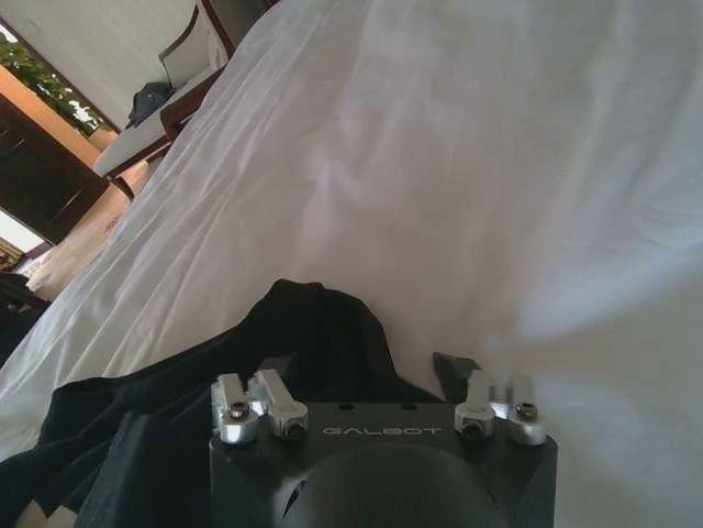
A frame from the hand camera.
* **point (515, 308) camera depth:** 187 millimeters
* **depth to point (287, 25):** 904 millimeters
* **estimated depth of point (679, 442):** 130 millimeters
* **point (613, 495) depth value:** 128 millimeters
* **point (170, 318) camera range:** 343 millimeters
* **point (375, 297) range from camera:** 241 millimeters
